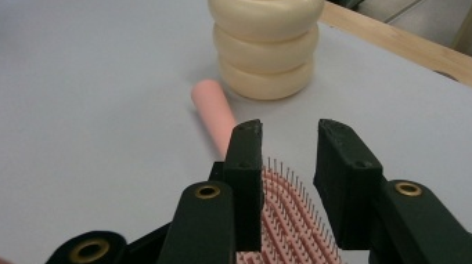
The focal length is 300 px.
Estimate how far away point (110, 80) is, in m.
0.32
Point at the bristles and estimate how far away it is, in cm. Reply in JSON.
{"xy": [294, 256], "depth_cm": 20.1}
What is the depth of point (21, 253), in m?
0.20
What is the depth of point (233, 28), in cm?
25.4
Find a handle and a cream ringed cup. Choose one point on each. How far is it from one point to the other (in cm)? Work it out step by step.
Handle: at (213, 114), depth ~ 26.0 cm
Cream ringed cup: at (266, 38), depth ~ 24.9 cm
Offset across the image ~ 7.7 cm
Depth offset = 26.0 - 24.9 = 1.1 cm
Straight-line distance = sqrt(offset across the image**2 + depth offset**2) = sqrt(7.7**2 + 1.1**2) = 7.8 cm
